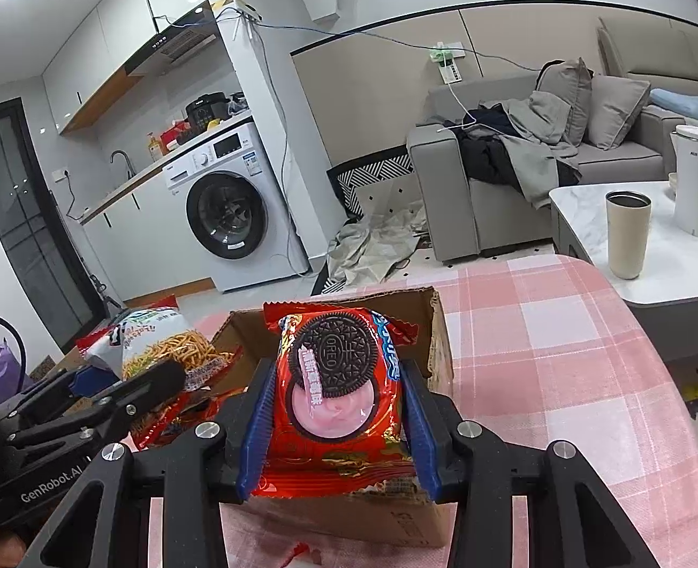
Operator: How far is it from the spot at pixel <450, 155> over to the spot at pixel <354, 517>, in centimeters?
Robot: 141.8 cm
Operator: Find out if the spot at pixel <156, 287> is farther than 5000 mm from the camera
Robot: No
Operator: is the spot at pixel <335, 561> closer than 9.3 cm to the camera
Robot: No
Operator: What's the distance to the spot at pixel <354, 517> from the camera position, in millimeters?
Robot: 153 mm
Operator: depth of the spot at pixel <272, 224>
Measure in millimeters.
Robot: 1869 mm
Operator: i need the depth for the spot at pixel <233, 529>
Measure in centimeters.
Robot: 22.6 cm
